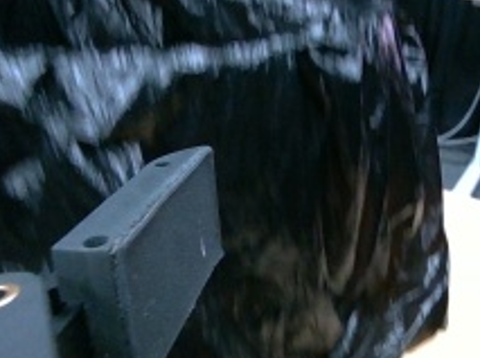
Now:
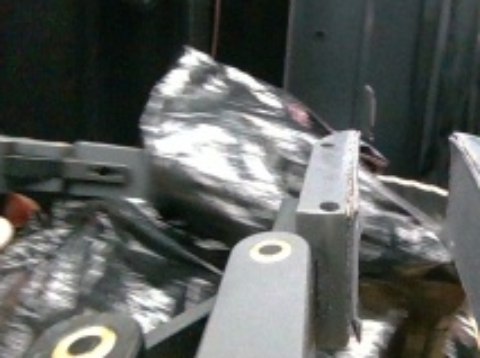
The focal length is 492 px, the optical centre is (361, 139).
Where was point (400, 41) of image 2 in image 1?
out of view
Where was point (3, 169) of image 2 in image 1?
moved
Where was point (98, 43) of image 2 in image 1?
out of view
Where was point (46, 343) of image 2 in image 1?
on the gripper
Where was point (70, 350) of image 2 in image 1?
on the gripper
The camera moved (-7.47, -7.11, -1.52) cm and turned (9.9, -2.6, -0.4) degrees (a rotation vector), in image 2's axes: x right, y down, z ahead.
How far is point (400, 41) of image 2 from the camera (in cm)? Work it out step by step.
Same point in image 1: out of view, so can't triangulate
Depth by eye ≈ 193.1 cm
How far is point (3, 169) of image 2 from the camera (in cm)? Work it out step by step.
Same point in image 1: it moved, so can't triangulate
Depth by eye ≈ 17.4 cm
